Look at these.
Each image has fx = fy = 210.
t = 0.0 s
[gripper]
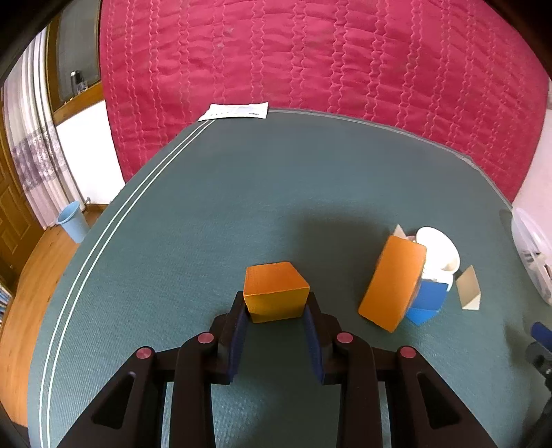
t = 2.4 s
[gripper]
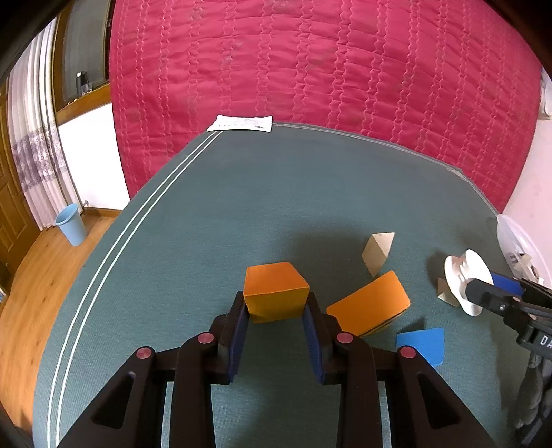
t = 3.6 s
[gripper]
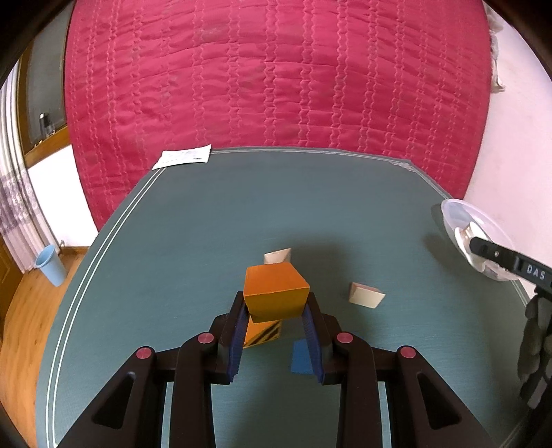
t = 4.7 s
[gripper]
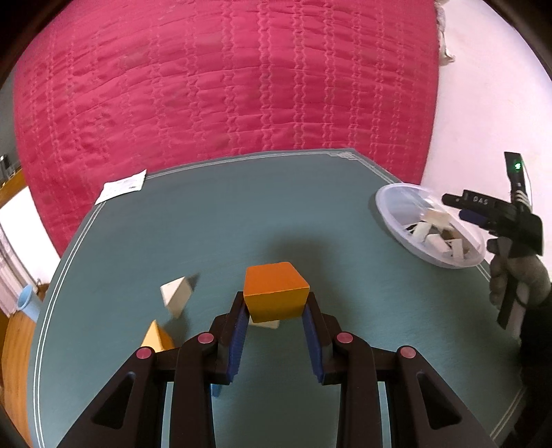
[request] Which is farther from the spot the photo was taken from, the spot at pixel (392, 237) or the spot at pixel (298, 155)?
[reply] the spot at pixel (298, 155)
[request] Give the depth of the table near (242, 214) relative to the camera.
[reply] 338 mm
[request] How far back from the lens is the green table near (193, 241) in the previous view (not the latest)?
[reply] 260 mm
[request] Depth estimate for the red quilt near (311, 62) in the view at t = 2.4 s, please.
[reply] 396 mm
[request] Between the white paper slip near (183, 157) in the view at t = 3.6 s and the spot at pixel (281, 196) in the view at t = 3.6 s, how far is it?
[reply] 313 mm
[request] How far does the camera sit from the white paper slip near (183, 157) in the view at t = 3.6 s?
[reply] 475 mm
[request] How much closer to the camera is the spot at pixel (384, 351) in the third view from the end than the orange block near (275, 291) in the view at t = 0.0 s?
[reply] 25 mm
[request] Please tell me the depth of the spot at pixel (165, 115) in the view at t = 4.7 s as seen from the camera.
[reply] 443 mm
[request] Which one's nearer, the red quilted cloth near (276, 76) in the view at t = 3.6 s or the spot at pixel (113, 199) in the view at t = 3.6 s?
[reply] the red quilted cloth near (276, 76) in the view at t = 3.6 s
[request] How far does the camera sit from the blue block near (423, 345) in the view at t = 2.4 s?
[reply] 112 mm
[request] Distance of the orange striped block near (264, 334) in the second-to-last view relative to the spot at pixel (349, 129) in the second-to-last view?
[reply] 624 mm
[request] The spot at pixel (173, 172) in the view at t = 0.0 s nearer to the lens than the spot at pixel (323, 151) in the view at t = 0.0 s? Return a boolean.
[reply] true
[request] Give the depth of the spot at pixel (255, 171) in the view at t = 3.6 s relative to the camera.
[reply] 420 mm
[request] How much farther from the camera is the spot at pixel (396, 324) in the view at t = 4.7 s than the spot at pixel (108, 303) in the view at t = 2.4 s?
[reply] 57 mm
